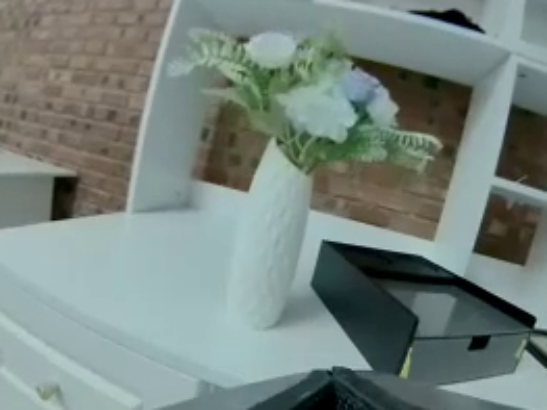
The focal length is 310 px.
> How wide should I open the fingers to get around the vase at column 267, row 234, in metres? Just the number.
0.069
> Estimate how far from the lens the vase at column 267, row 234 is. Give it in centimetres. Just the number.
30.0
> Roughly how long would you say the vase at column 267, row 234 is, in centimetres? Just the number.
17.4
